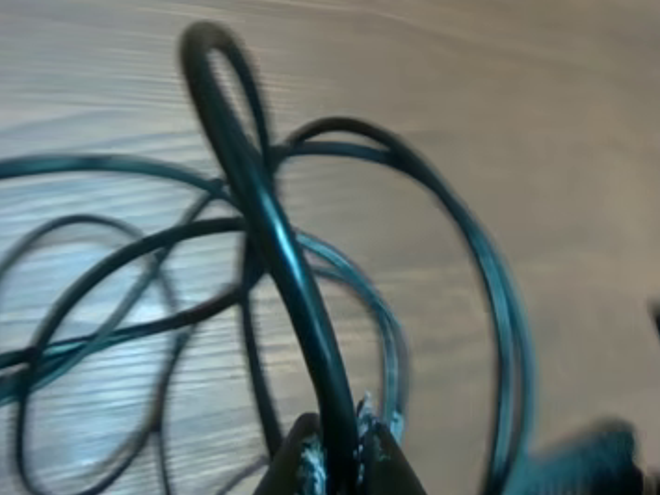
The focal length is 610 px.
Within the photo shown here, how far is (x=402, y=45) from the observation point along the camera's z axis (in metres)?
0.512

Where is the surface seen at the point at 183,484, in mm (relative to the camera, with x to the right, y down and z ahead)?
(-84, 136, 352)

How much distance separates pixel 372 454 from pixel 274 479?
14 mm

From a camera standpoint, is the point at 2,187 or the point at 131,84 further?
the point at 131,84

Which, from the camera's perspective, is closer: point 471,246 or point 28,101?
point 28,101

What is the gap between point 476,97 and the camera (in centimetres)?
54.5

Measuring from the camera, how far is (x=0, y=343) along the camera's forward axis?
0.322m

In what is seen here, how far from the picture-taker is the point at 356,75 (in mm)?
480

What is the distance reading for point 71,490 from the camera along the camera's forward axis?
0.324 meters

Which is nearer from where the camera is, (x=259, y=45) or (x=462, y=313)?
(x=259, y=45)

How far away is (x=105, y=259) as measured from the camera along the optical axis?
1.168 feet

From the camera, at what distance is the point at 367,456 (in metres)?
0.077

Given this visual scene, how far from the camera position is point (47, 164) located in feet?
1.152

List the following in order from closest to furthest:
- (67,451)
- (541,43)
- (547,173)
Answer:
(67,451)
(547,173)
(541,43)

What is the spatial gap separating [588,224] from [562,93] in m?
0.139

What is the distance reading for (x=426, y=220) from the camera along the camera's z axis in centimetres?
48.3

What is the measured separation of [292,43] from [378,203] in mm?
137

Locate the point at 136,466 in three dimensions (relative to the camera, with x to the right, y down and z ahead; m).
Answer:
(-0.107, 0.121, 0.341)

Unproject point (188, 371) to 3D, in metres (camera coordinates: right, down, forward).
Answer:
(-0.084, 0.074, 0.366)

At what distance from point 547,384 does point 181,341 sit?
1.039 feet

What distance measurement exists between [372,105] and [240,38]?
11.5cm

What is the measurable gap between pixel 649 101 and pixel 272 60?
49.1 centimetres

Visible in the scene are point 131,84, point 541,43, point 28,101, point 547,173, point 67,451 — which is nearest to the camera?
point 67,451
